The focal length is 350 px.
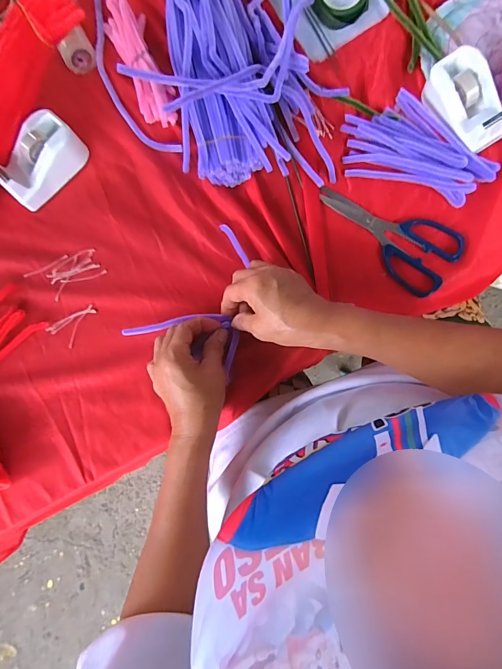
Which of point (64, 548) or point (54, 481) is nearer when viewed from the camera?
point (54, 481)

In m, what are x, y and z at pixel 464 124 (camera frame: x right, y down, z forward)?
(0.242, -0.237, 0.391)

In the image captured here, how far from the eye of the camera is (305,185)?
16.37 inches

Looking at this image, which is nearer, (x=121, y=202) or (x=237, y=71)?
(x=237, y=71)

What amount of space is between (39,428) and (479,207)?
1.865ft

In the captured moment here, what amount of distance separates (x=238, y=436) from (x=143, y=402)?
0.117m

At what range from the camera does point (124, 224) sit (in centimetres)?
43.0

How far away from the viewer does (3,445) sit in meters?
0.422

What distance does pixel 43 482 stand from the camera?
0.412m

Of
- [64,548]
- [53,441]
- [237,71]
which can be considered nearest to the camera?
[237,71]

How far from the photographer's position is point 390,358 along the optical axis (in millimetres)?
304

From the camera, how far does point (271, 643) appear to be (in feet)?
0.509

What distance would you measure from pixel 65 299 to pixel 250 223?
0.240 m

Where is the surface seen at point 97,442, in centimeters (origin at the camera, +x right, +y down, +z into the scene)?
(-17.8, 12.5, 41.3)

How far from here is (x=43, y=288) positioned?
0.428 metres

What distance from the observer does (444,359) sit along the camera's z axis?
11.18 inches

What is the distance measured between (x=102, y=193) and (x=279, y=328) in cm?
28.7

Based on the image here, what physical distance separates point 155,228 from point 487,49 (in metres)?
0.455

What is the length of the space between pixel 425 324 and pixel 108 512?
98.4 centimetres

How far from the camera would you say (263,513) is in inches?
8.41

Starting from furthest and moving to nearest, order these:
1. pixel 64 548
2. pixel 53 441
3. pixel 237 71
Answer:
pixel 64 548 → pixel 53 441 → pixel 237 71

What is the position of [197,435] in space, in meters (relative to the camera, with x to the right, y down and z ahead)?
(-0.050, 0.094, 0.330)
